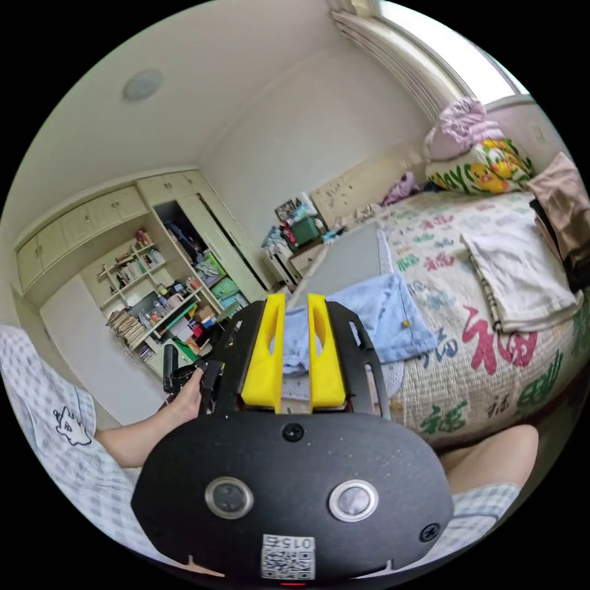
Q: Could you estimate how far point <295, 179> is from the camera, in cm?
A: 265.7
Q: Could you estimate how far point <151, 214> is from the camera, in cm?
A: 212.6
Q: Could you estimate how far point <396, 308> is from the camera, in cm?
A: 52.5
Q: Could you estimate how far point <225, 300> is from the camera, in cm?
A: 304.9
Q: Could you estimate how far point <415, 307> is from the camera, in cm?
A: 48.2
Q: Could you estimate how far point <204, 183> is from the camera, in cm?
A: 304.9
